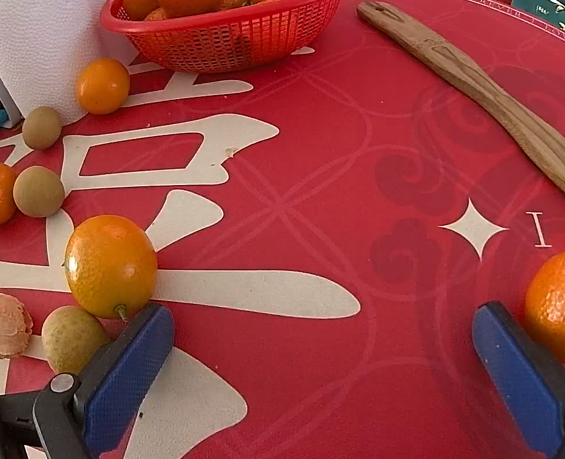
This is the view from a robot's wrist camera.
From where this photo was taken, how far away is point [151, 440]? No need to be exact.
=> Its depth is about 10 cm.
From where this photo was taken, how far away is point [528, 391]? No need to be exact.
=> Its depth is about 6 cm.
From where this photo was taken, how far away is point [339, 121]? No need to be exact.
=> Its depth is about 16 cm.
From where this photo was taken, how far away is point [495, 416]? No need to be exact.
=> Its depth is about 9 cm.
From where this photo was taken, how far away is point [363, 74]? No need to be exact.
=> Its depth is about 18 cm.
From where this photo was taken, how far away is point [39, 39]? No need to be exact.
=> Its depth is about 14 cm.
